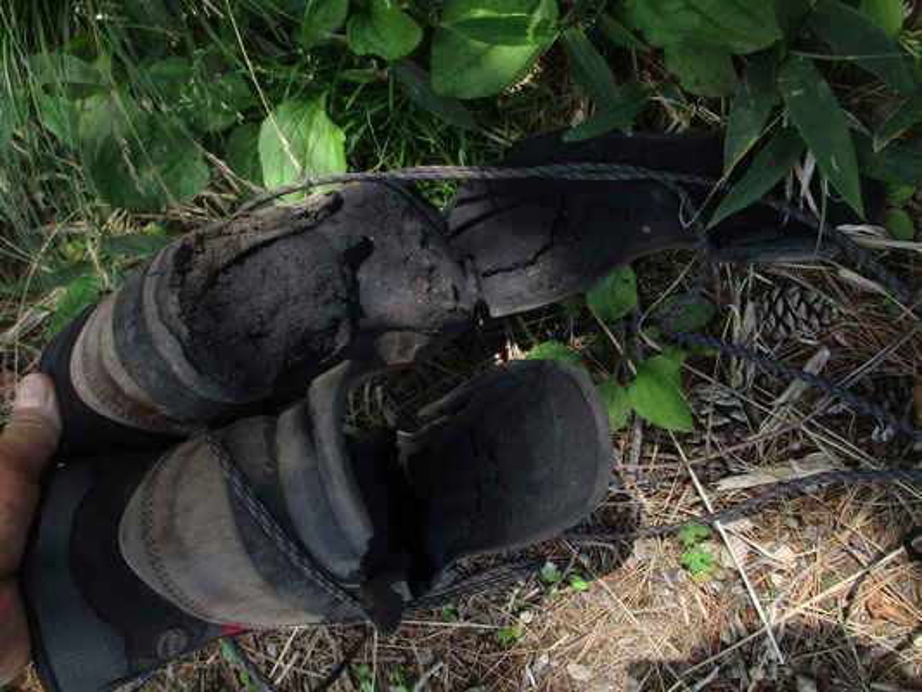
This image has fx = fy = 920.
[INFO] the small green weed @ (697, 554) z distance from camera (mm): 611
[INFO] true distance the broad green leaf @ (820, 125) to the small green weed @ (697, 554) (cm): 28
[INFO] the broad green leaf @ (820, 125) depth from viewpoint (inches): 20
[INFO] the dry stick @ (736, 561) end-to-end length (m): 0.16
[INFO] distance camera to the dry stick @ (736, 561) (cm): 60
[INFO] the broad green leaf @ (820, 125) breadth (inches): 1
